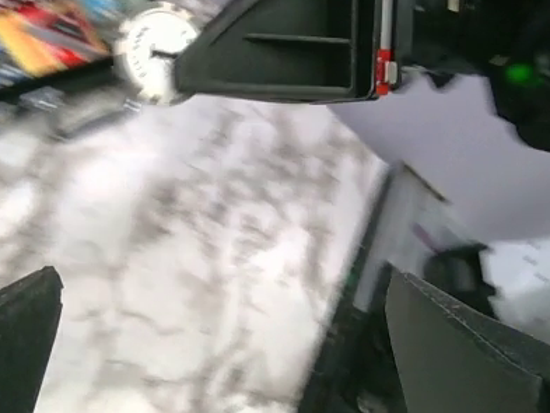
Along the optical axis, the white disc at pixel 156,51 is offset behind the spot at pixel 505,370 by 5 inches.
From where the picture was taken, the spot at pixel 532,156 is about 29 inches away.
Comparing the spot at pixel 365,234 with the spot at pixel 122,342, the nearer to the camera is the spot at pixel 122,342.
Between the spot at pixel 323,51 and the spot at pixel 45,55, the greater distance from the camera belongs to the spot at pixel 45,55.
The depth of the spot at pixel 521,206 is 31 inches.
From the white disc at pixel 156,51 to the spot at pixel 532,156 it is 26 inches.
